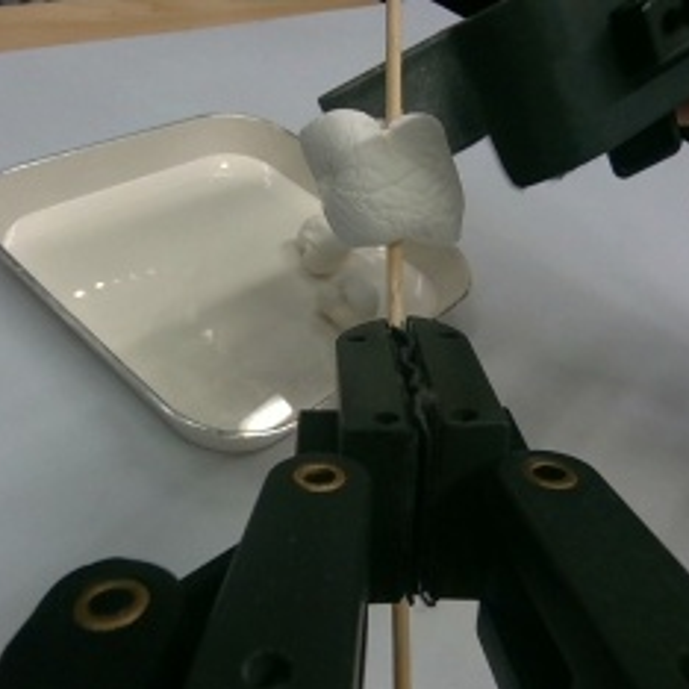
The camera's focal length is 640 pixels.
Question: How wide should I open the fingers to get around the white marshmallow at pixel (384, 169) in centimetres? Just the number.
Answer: 3.1

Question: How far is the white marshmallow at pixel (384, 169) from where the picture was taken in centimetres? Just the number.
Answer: 13.7

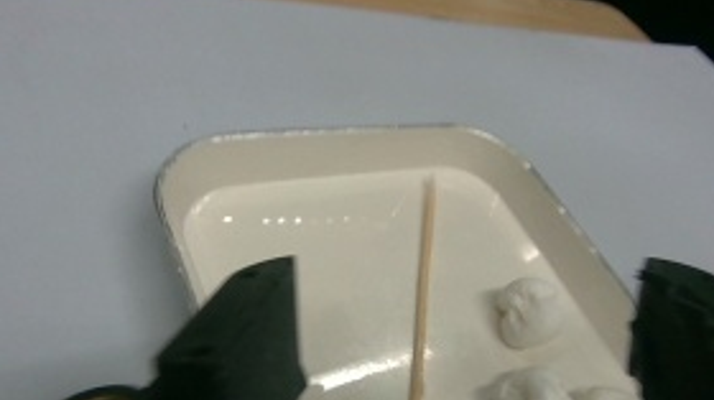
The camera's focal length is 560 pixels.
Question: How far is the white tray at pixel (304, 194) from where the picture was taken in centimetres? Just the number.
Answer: 20.3

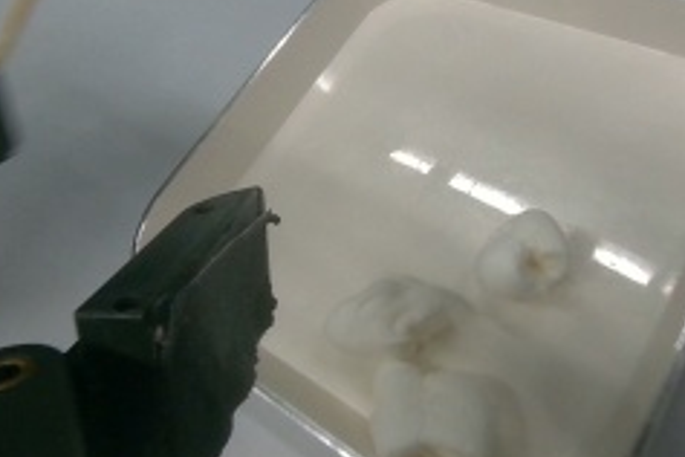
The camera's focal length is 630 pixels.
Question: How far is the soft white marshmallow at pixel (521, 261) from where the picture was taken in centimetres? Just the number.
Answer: 15.8

